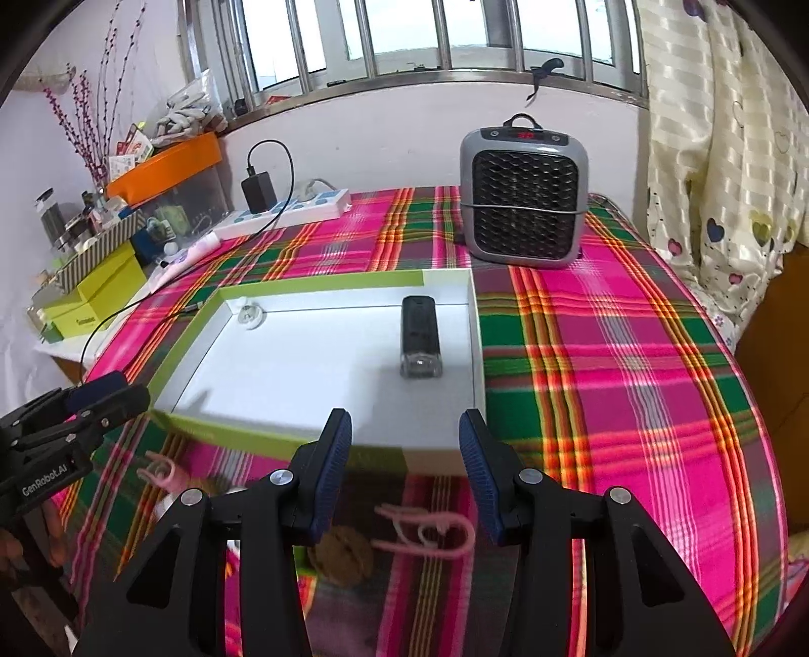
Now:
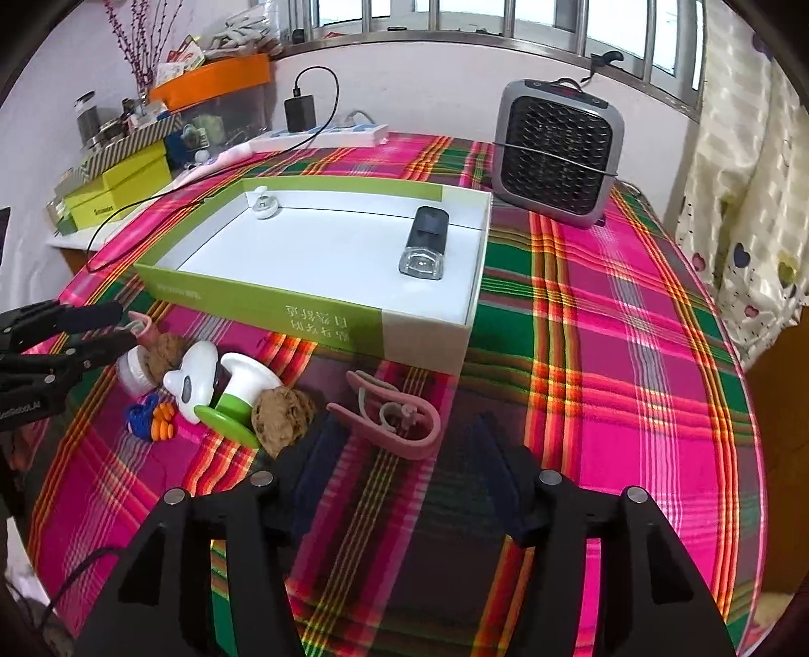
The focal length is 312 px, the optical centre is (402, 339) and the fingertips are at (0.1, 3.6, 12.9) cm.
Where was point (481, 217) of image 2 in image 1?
[465, 293]
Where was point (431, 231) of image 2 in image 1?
[423, 332]
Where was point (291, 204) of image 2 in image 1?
[275, 308]
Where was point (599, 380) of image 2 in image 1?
[605, 437]
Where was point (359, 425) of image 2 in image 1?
[403, 550]
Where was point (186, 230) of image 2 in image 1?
[179, 356]
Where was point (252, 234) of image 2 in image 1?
[244, 347]
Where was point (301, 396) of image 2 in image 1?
[350, 535]
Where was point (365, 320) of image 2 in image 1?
[385, 453]
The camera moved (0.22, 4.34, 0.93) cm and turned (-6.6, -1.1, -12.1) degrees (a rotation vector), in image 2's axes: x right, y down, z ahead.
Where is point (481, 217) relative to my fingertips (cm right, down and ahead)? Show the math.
In image 1: (465, 293)
Lens distortion: too large to triangulate
Depth by eye ≈ 22.6 cm
Right of the camera ≈ 6.2 cm
Down from the camera ≈ -9.5 cm
Offset = (right, down, depth) − fingertips = (6.2, -9.5, 22.6) − (0.1, 3.6, 12.9) = (6.1, -13.1, 9.7) cm
If I closed now, would that point be between the fingertips? no
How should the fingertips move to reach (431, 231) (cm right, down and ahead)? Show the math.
In image 1: (423, 332)
Lens distortion: small
Without the rotation = (423, 332) rotated by (6.6, 1.1, 12.1) degrees = (434, 301)
Shift in y = 301 − 231 = 70 px
Pixels from centre = 301 − 339 = -38 px
Depth = (focal length × move down − pixels from centre × move ahead) ÷ shift = (312 × 4.34 − (-38) × 0.93) ÷ 70 = (1354.08 − (-35.34)) ÷ 70 = 1389.42 ÷ 70 = 19.8 cm
Right of the camera ≈ 1.9 cm
Down from the camera ≈ -7.2 cm
Offset = (right, down, depth) − fingertips = (1.9, -7.2, 19.8) − (0.1, 3.6, 12.9) = (1.8, -10.8, 6.9) cm
If I closed now, would that point be between the fingertips? no
